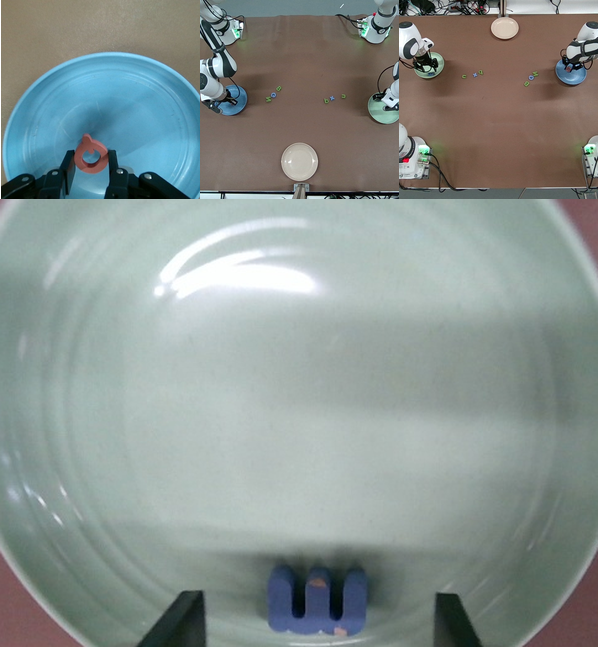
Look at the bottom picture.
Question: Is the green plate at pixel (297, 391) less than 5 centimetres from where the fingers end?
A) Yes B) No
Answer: B

